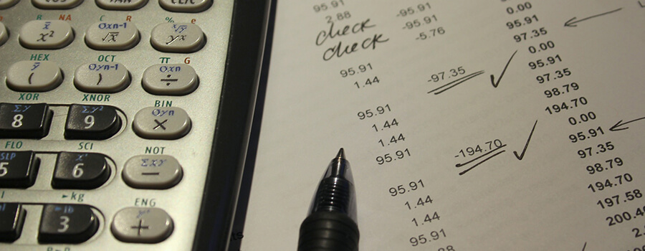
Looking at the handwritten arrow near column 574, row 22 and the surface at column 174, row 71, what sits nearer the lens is the surface at column 174, row 71.
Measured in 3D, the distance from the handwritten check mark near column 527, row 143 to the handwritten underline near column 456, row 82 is 0.9 inches.
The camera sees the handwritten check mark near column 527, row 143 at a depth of 6.2 inches.
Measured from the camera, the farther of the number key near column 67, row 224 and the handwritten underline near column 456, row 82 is the handwritten underline.
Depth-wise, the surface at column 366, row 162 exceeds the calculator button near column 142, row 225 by 0.9 inches.
